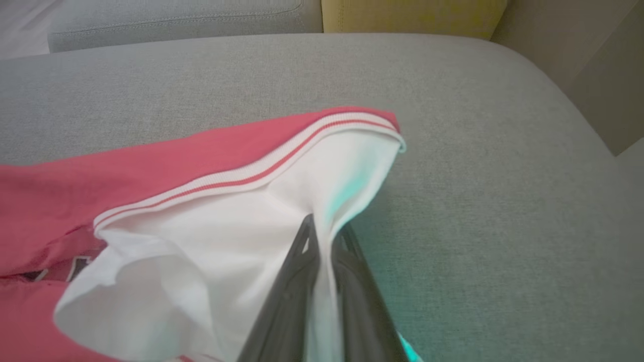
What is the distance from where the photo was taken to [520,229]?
0.581 ft

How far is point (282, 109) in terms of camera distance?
234 mm

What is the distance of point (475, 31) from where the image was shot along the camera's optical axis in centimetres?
42.5

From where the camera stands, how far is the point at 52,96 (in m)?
0.25

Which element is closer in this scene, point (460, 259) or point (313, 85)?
point (460, 259)

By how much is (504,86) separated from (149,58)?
415mm

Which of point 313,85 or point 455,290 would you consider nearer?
point 455,290

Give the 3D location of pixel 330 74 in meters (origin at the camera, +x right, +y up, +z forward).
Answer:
(0.009, 0.138, 0.268)

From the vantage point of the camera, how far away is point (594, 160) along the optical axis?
0.21 m

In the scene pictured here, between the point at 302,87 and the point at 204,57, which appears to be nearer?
the point at 302,87

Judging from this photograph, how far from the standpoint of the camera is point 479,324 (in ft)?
0.48

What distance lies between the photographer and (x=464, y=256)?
0.17m

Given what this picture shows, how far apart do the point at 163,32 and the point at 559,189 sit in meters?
0.63

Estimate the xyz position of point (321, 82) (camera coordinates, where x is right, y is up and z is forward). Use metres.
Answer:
(0.000, 0.124, 0.258)

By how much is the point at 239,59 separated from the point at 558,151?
34.1 centimetres

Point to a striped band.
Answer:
[242, 175]

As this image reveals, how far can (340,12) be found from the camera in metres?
0.41

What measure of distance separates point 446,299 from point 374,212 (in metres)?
0.07
